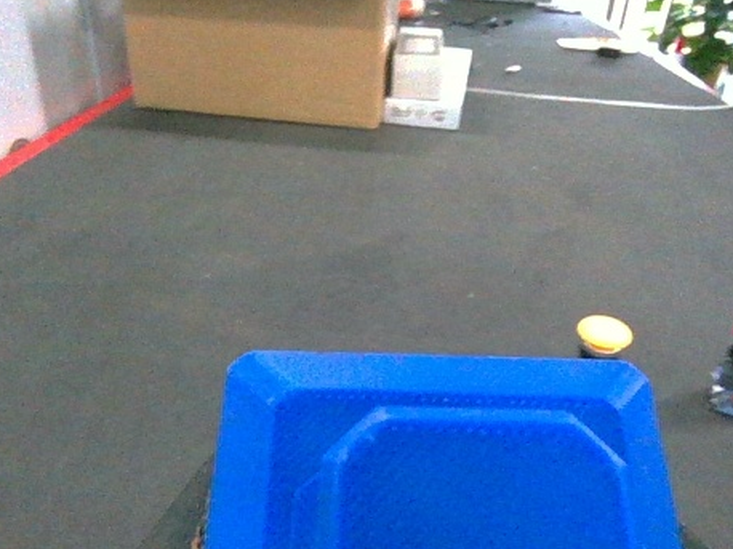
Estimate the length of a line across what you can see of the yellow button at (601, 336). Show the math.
True span ≈ 4.1 cm
Opposite edges: (576, 336), (632, 336)
Apparent span = 632 - 576 = 56 px
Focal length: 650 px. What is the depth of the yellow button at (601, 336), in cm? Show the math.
Distance from the camera = focal length * true span / apparent span = 650 * 4.1 / 56 = 47.6 cm
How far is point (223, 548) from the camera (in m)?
0.065
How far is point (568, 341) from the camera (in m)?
0.623
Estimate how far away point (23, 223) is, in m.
0.795
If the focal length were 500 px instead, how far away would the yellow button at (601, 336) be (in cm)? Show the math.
Distance from the camera = focal length * true span / apparent span = 500 * 4.1 / 56 = 36.6 cm
